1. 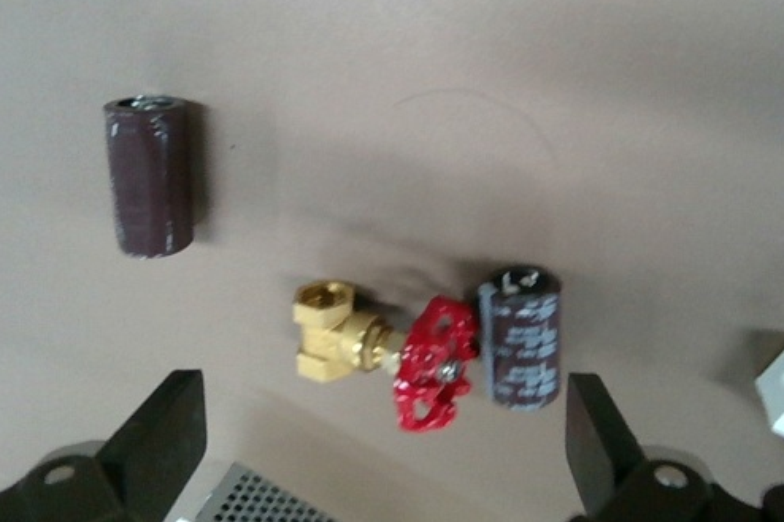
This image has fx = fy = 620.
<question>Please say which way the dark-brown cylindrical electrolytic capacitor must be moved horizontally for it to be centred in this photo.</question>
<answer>Right.</answer>
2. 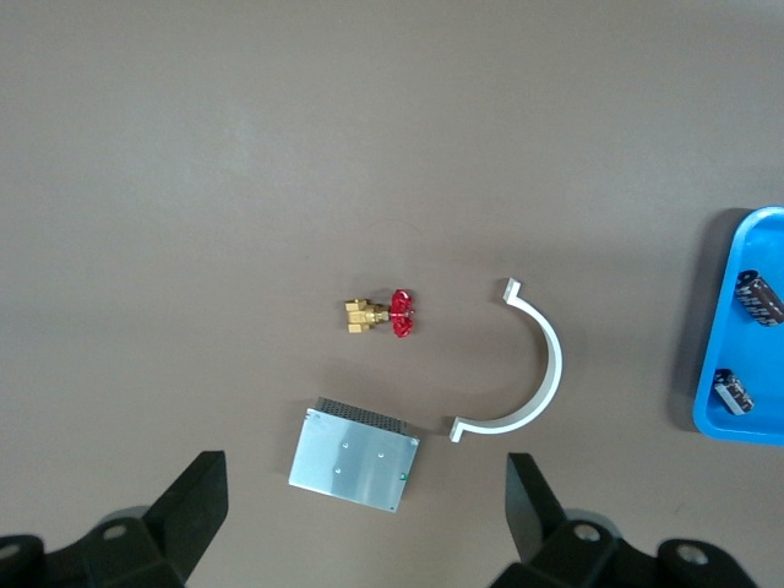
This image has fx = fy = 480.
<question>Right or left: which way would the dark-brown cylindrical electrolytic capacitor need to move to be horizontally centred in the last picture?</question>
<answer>Left.</answer>
